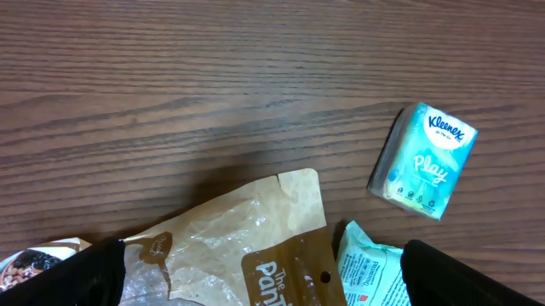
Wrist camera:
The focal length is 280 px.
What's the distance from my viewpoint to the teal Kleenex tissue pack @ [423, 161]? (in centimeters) Around 19.5 cm.
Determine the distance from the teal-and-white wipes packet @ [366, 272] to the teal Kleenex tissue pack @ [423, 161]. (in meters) ~0.088 m
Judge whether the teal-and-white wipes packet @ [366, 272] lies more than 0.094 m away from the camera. Yes.
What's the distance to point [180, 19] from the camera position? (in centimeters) I'd say 21.1 cm.
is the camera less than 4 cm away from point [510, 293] No.
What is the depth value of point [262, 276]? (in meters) 0.175 m or so.
